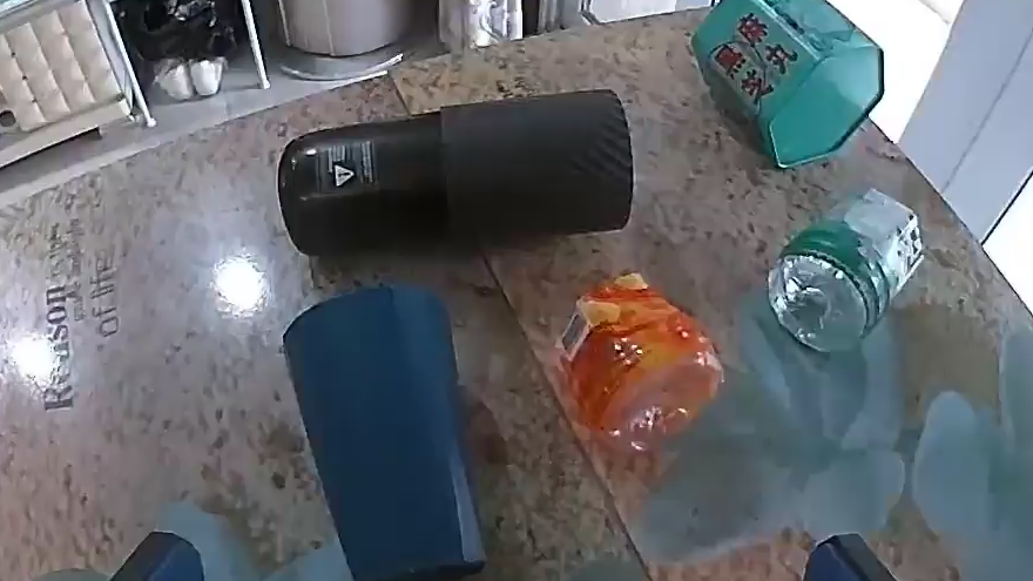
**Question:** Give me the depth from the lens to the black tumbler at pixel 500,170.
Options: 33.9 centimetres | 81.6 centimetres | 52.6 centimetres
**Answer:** 33.9 centimetres

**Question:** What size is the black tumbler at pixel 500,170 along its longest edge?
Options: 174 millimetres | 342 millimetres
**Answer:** 174 millimetres

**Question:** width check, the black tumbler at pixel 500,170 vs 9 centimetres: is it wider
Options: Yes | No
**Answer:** No

